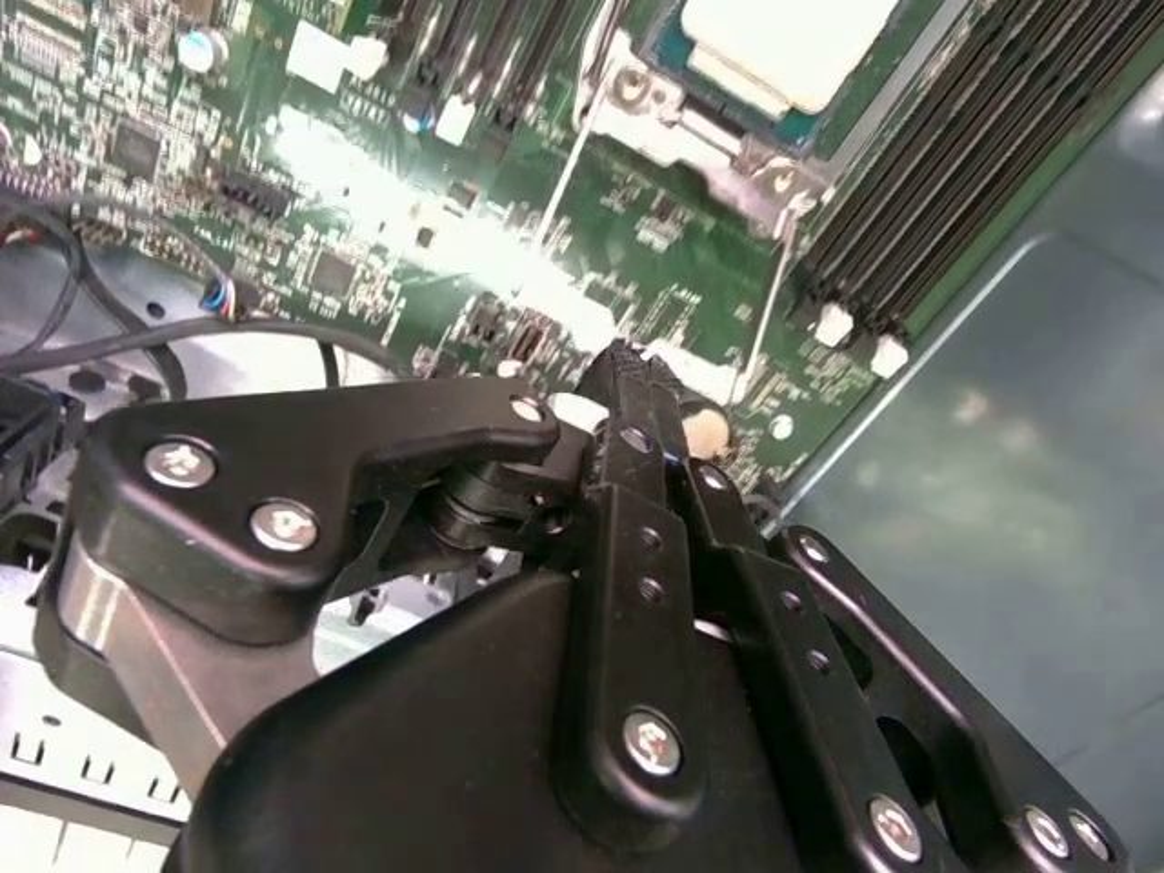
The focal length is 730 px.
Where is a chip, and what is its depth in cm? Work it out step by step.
Position in the image: (135, 150)
Edges: (128, 174), (143, 129)
Apparent span = √((143 - 128)² + (174 - 129)²) = 47 px
Physical span ≈ 1.3 cm
Distance from the camera = focal length · physical span / apparent span = 730 · 1.3 / 47 = 20.2 cm
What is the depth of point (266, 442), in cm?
7.7
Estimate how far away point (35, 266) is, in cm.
21.6
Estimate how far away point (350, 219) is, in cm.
20.1
